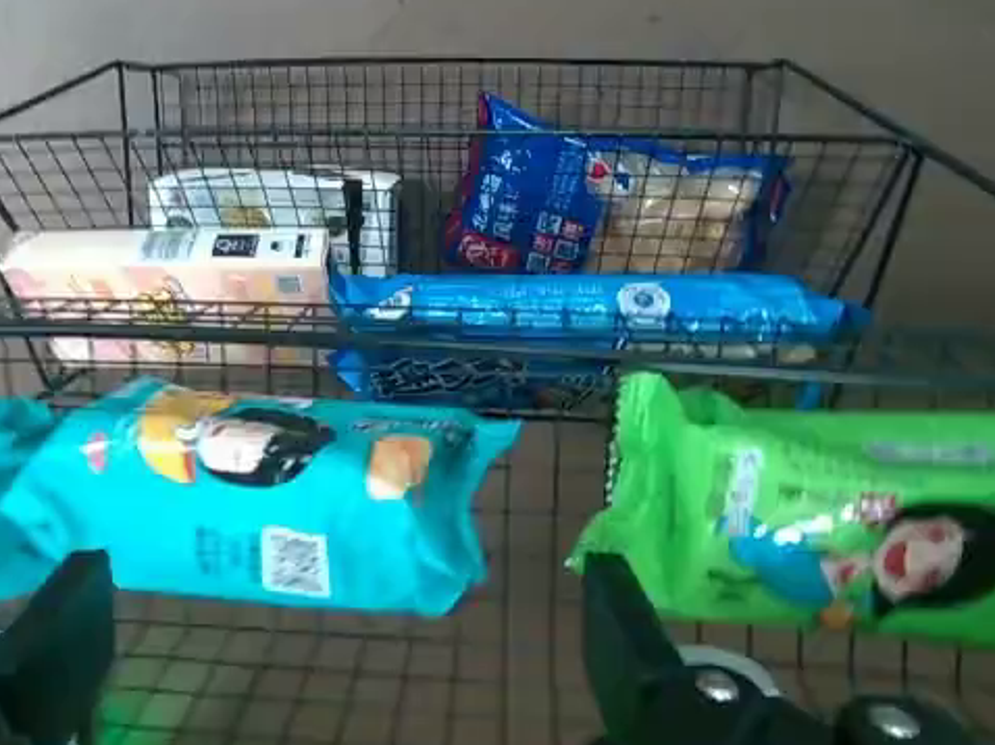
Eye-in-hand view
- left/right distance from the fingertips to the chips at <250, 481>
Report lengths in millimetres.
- left: 24 mm
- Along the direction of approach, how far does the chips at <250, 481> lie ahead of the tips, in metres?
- ~0.020 m
